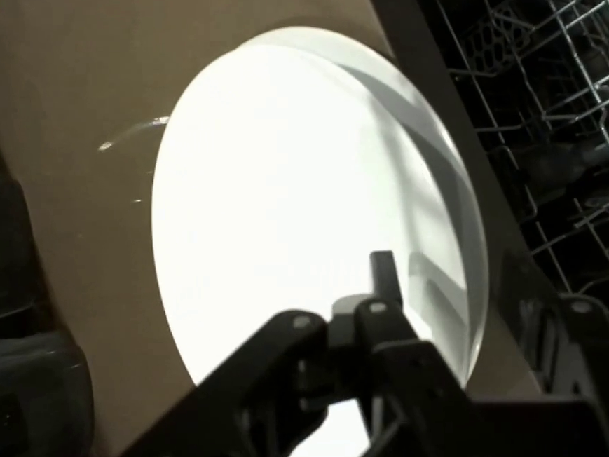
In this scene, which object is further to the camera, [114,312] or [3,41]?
[3,41]

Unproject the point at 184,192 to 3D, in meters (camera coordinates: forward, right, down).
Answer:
(0.286, -0.064, -0.019)

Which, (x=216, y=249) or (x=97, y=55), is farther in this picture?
(x=97, y=55)

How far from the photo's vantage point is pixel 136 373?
1.500 feet

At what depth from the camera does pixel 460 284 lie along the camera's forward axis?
17.7 centimetres

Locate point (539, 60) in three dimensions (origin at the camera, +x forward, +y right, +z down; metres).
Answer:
(0.470, 0.222, -0.159)

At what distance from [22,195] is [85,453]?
0.277 metres

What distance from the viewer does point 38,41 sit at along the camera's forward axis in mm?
464

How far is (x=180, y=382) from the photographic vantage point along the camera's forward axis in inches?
15.87

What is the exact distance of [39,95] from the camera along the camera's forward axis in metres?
0.487

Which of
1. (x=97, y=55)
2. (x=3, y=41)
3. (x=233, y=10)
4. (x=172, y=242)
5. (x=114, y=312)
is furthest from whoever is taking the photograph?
(x=3, y=41)

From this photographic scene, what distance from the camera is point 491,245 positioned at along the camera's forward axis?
0.206 m

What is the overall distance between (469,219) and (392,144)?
0.039 m

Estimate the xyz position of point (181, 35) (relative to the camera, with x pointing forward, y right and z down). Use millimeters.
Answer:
(312, -71, -113)

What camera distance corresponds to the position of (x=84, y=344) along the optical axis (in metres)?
0.526

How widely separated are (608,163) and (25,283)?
0.598m

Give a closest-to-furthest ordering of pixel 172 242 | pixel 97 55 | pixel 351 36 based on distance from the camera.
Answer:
pixel 351 36, pixel 172 242, pixel 97 55

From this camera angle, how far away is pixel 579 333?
105mm

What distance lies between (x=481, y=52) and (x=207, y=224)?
0.340m

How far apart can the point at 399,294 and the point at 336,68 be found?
0.313 ft

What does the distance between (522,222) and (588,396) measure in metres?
0.348

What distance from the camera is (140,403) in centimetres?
46.2

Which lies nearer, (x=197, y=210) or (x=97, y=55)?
(x=197, y=210)
